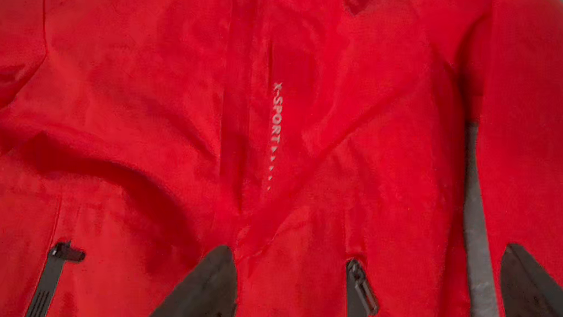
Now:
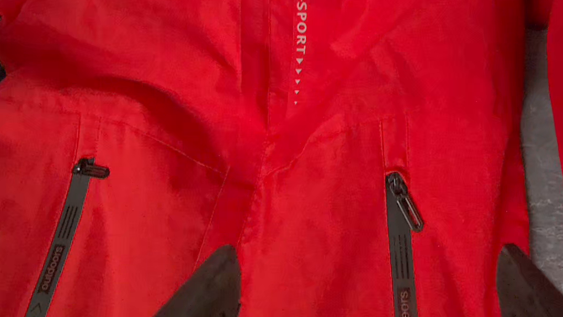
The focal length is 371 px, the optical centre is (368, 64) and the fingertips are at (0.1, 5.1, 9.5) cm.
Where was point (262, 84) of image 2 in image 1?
[238, 171]
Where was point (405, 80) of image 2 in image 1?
[365, 173]
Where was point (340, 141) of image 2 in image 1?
[307, 230]
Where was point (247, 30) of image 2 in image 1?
[227, 121]
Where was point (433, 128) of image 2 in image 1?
[387, 218]
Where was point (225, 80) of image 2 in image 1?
[204, 166]
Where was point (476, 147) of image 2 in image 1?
[424, 236]
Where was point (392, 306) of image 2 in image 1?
out of view
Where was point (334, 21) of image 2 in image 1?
[306, 114]
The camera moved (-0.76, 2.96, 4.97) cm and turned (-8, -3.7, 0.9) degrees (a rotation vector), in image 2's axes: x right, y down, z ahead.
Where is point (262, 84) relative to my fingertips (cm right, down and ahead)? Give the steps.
Same point in image 1: (238, 171)
Lens distortion: small, but non-square pixels can throw off triangulation
Depth ≈ 31.6 cm
Right of the camera = (x - centre x) * depth / focal length = (262 - 368) * 31.6 / 371 = -9.0 cm
Down from the camera = (y - centre y) * depth / focal length = (84 - 64) * 31.6 / 371 = 1.7 cm
From the fingertips = (right, down, depth) - fingertips = (-9.0, 1.7, 31.6) - (0.1, 5.1, 9.5) = (-9.1, -3.4, 22.1) cm
Between the fingers? no
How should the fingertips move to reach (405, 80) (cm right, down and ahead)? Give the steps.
Same point in image 1: (365, 173)
Lens distortion: small, but non-square pixels can throw off triangulation
Depth ≈ 24.4 cm
Right of the camera = (x - centre x) * depth / focal length = (405 - 368) * 24.4 / 371 = 2.4 cm
Down from the camera = (y - centre y) * depth / focal length = (80 - 64) * 24.4 / 371 = 1.1 cm
From the fingertips = (right, down, depth) - fingertips = (2.4, 1.1, 24.4) - (0.1, 5.1, 9.5) = (2.3, -4.0, 14.9) cm
Between the fingers? no
